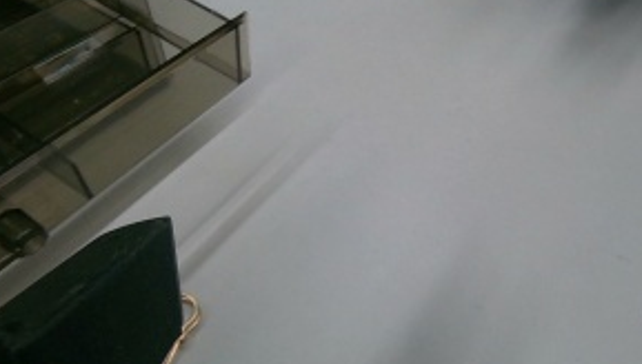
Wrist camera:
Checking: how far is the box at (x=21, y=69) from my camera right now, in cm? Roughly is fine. 20 centimetres
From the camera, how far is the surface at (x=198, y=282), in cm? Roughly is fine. 19 centimetres
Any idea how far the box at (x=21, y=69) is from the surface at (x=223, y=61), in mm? 77 millimetres
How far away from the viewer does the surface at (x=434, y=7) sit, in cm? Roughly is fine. 31 centimetres
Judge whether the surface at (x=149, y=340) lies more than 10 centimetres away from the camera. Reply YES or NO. NO
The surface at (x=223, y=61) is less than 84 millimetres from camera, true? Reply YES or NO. NO
